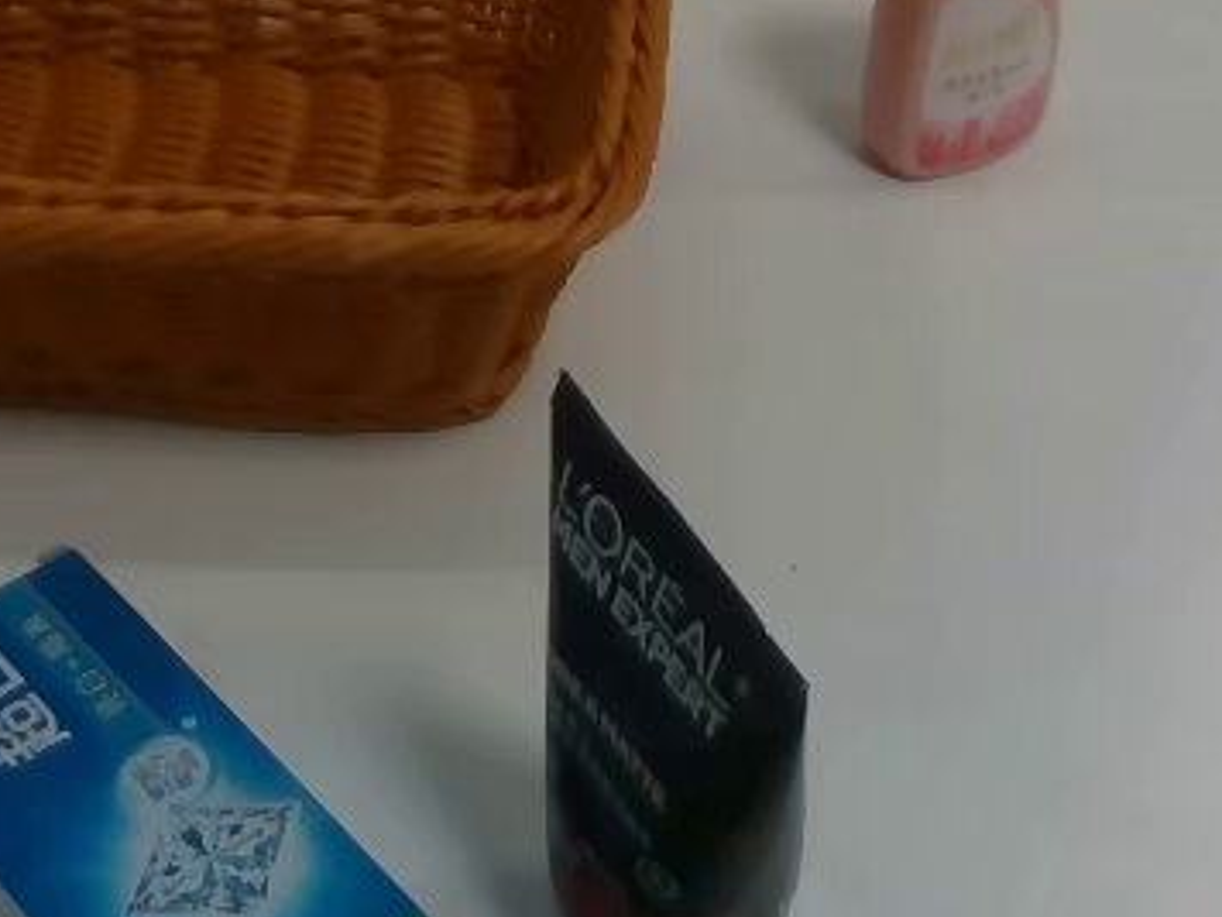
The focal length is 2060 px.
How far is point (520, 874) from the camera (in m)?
0.44
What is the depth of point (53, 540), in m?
0.49
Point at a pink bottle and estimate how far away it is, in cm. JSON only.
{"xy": [959, 70], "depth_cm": 53.9}
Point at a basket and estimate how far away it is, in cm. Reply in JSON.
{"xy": [214, 159], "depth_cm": 55.1}
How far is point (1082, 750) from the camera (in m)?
0.46
